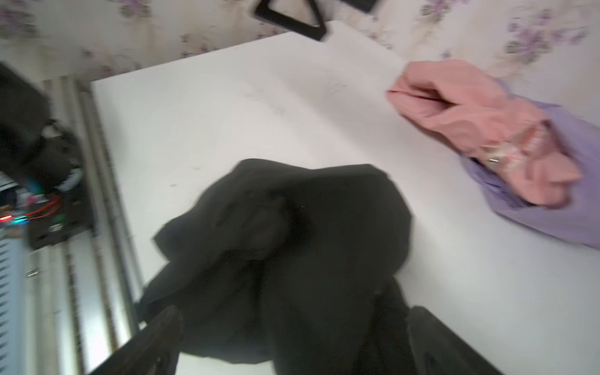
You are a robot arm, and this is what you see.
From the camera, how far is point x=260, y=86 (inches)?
20.4 in.

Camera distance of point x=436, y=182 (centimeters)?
38.9 cm.

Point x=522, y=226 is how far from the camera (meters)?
0.351 m.

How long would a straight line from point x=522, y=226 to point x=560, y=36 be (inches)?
14.0 in.

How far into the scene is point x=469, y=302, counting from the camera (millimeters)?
285 mm.

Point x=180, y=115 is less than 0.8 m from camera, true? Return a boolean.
True

